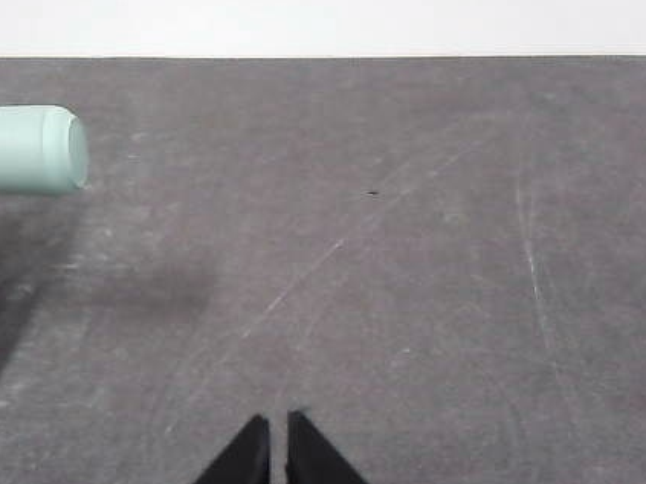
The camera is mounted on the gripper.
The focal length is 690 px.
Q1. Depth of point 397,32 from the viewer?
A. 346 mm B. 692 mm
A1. B. 692 mm

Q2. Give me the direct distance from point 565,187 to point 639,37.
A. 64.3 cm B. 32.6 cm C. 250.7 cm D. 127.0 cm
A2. B. 32.6 cm

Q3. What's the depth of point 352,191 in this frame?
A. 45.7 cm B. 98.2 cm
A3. A. 45.7 cm

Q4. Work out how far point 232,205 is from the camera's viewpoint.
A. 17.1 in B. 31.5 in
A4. A. 17.1 in

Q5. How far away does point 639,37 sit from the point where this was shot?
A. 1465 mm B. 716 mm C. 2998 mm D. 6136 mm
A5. B. 716 mm

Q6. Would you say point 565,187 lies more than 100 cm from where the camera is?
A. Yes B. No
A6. B. No

